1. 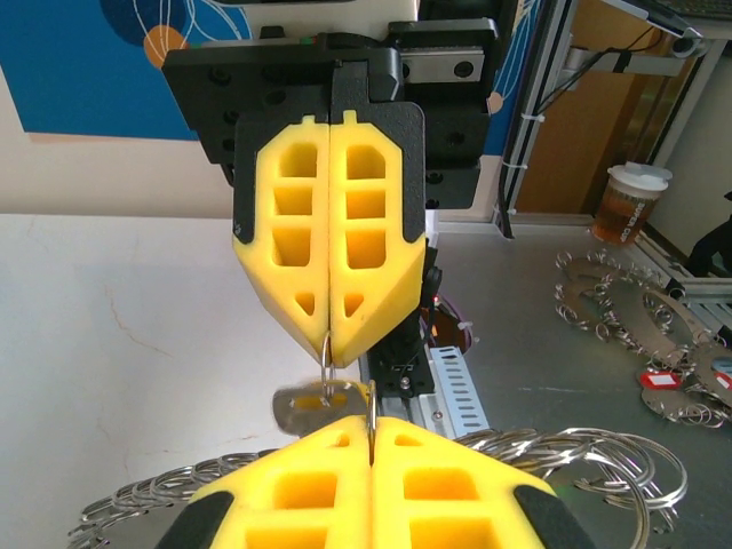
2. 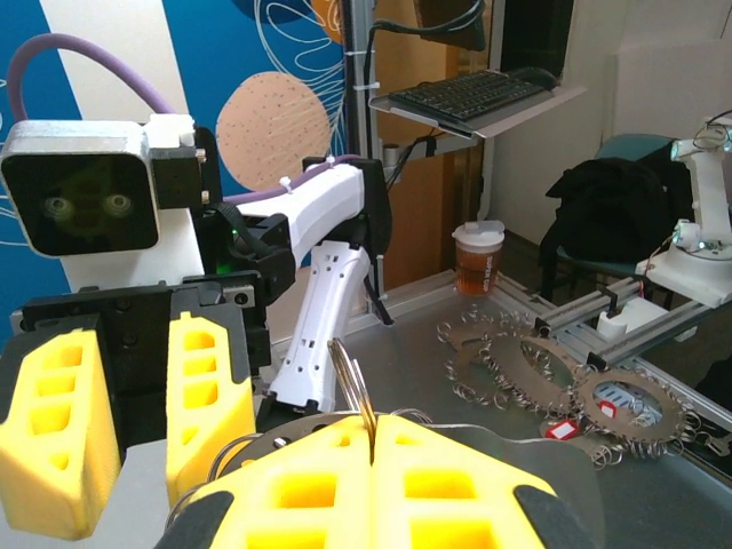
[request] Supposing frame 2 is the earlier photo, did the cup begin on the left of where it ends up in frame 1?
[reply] yes
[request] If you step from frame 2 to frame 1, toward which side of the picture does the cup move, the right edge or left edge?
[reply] right edge
